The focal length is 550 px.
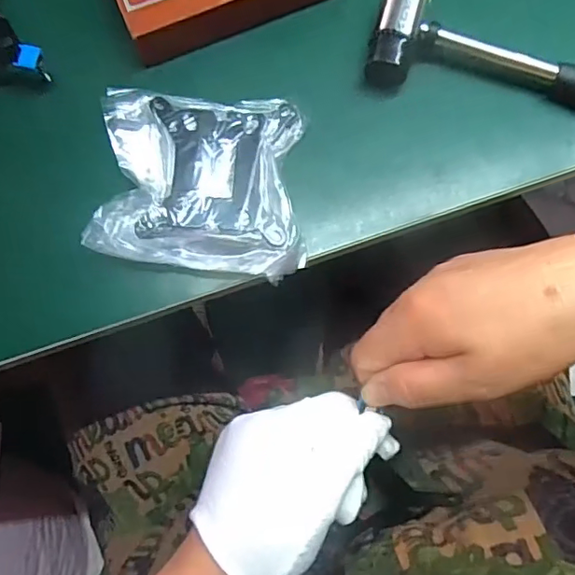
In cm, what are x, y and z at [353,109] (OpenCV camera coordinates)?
(4.2, -11.2, 34.9)

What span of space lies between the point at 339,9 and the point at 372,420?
0.877 ft

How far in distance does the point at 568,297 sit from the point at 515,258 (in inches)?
1.28

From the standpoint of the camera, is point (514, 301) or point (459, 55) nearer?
point (514, 301)

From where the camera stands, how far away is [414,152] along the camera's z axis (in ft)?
1.121

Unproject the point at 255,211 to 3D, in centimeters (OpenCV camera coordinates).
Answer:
(-1.9, -4.4, 32.3)

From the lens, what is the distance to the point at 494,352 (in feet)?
0.793

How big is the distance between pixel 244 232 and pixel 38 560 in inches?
31.91

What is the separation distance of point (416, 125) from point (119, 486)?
1.229 feet

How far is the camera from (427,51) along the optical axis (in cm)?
33.6

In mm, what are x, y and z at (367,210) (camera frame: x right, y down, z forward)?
(48, -47, 334)

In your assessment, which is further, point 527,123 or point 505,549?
point 527,123

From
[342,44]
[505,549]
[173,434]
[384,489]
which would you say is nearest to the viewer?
[505,549]

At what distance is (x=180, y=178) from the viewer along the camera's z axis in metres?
0.328

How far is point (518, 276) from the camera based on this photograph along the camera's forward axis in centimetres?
24.7

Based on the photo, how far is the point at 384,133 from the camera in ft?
1.135

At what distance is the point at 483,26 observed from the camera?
366 millimetres

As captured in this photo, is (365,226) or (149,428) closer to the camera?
(365,226)

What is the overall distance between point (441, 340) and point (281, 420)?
0.097 m

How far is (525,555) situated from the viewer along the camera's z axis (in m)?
0.223

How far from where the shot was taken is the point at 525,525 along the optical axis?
9.28 inches

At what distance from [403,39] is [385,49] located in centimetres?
1.1

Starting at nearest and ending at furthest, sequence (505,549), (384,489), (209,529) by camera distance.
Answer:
(505,549)
(209,529)
(384,489)
